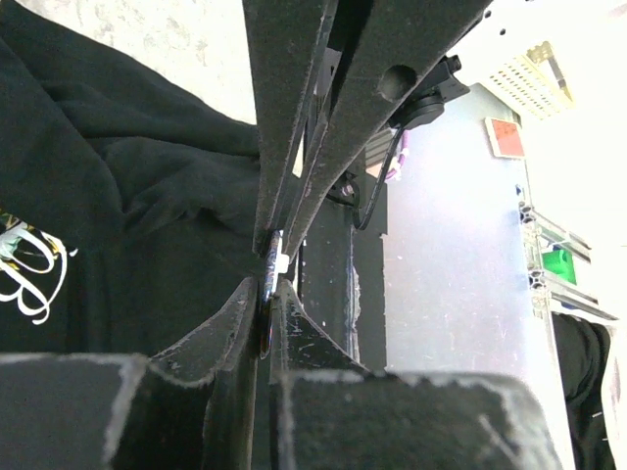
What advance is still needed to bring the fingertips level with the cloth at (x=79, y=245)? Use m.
0.050
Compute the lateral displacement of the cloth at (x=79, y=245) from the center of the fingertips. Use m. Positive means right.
-0.098
